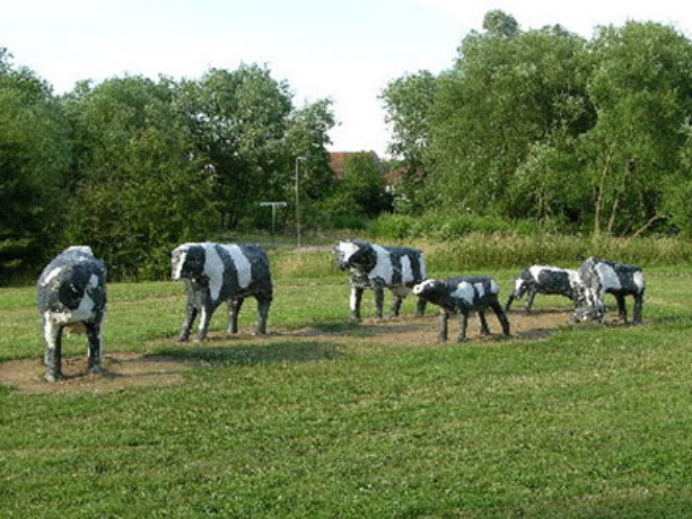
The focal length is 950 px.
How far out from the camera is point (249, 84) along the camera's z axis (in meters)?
64.7

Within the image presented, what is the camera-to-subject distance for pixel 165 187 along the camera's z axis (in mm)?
34940

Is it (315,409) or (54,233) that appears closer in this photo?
(315,409)

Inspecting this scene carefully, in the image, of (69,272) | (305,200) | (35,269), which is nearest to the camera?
(69,272)

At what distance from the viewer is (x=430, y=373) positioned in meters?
12.3

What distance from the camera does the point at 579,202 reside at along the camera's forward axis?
149ft

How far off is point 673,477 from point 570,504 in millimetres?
1240

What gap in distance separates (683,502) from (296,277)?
2202 cm

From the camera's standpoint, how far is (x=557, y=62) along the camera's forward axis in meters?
45.2

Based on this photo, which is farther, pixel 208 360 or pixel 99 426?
pixel 208 360

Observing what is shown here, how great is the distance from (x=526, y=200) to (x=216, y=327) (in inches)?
1253

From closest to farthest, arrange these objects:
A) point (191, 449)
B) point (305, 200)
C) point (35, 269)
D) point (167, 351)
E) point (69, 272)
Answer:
point (191, 449)
point (69, 272)
point (167, 351)
point (35, 269)
point (305, 200)

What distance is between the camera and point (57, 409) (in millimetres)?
10281

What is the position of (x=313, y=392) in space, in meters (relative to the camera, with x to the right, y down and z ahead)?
(-0.38, 1.57, 11.23)

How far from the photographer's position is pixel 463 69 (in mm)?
47128

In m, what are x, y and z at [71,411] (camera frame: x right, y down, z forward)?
(-2.95, 1.63, 10.22)

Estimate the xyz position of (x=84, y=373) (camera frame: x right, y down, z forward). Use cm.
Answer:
(-332, 145, 1207)

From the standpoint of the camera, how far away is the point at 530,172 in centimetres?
4324

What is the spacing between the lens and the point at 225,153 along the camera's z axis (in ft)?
213

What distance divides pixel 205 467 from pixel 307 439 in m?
1.26

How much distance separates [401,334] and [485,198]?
3125 cm

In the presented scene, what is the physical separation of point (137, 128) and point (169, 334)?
4287cm

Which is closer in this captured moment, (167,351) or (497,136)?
(167,351)
